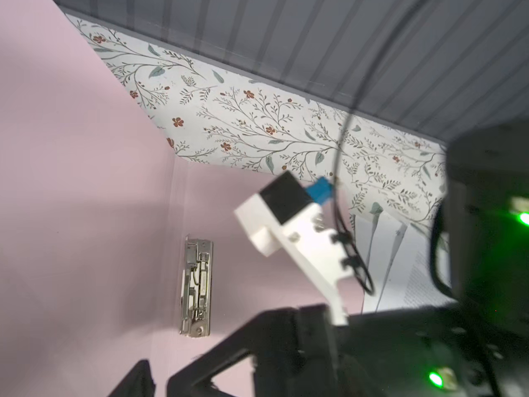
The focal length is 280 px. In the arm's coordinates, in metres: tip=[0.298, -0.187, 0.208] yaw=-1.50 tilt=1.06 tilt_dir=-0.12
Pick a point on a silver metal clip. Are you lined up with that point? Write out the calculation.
Silver metal clip: at (195, 298)
Spot straight below the gripper: (195, 388)
Error right in the picture ≈ 0.016 m
Error up in the picture ≈ 0.080 m
Picture right, in the arm's axes = (cos(yaw), sin(yaw)) = (cos(-1.50), sin(-1.50)) = (0.071, -0.997)
Picture up, in the arm's axes = (-sin(yaw), cos(yaw)) = (0.997, 0.071)
Move = error right * picture right + error up * picture up = 0.016 * (0.071, -0.997) + 0.080 * (0.997, 0.071) = (0.081, -0.010) m
Target = tip + move = (0.298, -0.187) + (0.081, -0.010) = (0.379, -0.197) m
Distance to move = sqrt(0.081^2 + (-0.010)^2) = 0.082 m
Lined up (within 0.02 m)? 0.082 >= 0.02, so no
